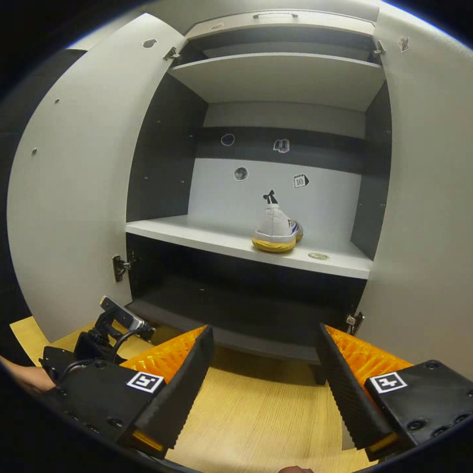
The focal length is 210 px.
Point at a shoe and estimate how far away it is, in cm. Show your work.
Position in the image: (279, 232)
Endpoints: (252, 242), (286, 215)
Span in pixels = sqrt((286 - 252)**2 + (242 - 215)**2) = 43 px
True span ~ 6.7 cm
Distance from the camera = focal length * true span / span in pixels = 210 * 6.7 / 43 = 32.7 cm
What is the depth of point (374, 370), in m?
0.075
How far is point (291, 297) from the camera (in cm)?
52.8
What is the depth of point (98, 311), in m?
0.285
